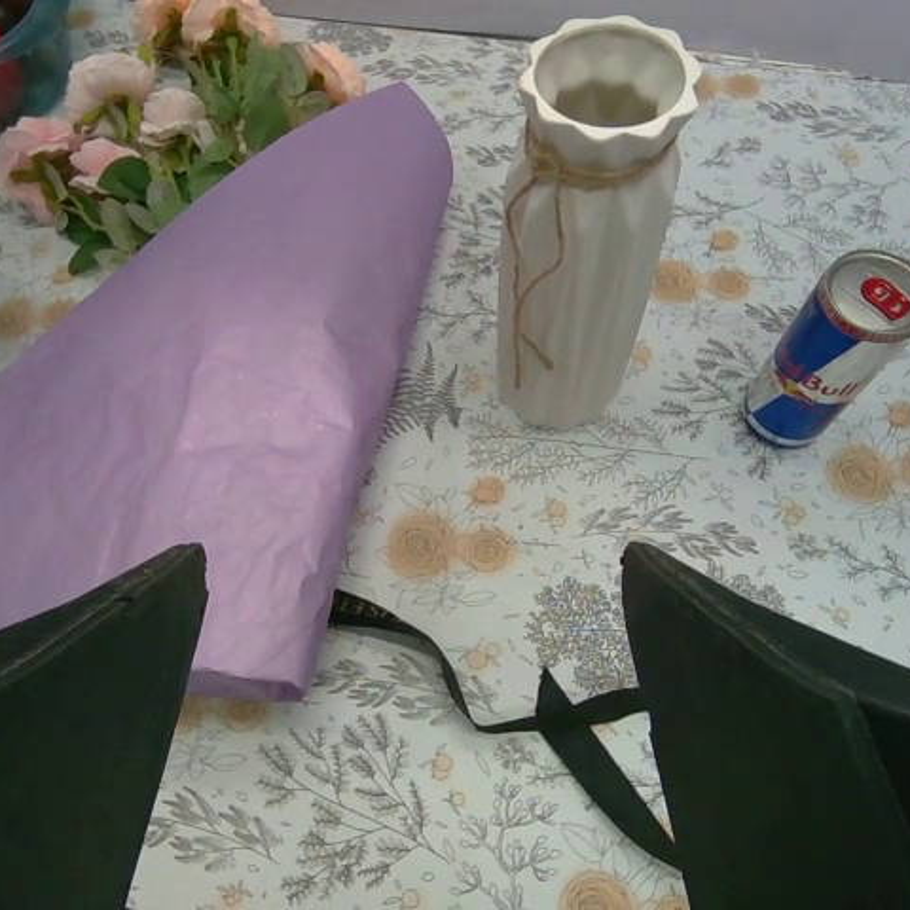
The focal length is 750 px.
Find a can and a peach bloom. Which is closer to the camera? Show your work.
Can: pixel (869, 304), depth ≈ 36.1 cm
Peach bloom: pixel (103, 76), depth ≈ 55.1 cm
Depths: 36.1 < 55.1
Answer: can
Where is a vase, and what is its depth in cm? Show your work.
Pixel: (609, 84)
Edge pixels: (505, 203), (662, 240)
Apparent size = √((662 − 505)² + (240 − 203)²) = 161 px
Real size ≈ 7.3 cm
Depth = focal length × real size / apparent size = 750 × 7.3 / 161 = 34.0 cm
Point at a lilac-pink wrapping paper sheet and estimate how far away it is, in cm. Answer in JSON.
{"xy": [203, 402], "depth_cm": 41.6}
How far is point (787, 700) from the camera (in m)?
0.08
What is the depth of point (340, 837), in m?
0.40
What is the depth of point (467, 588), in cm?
45.4
